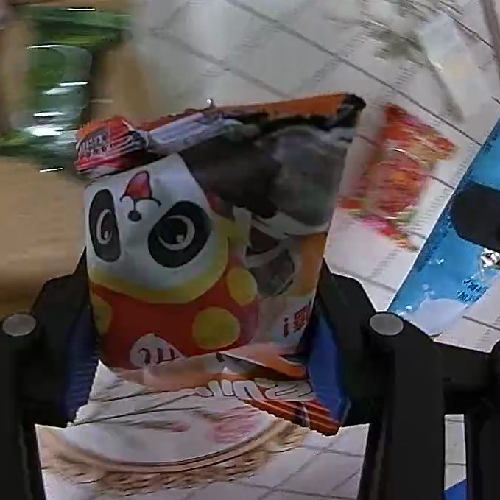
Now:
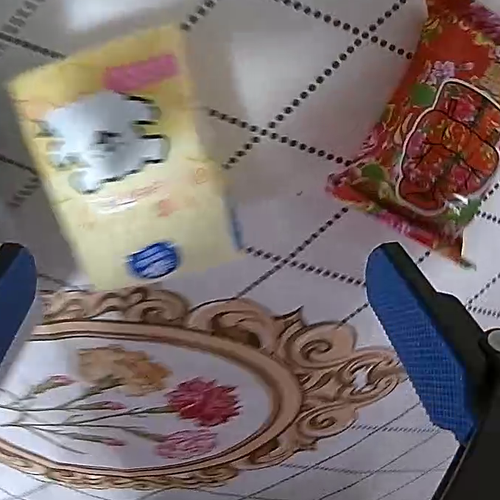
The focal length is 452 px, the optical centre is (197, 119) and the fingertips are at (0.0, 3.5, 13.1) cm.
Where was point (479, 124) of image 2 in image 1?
[411, 170]
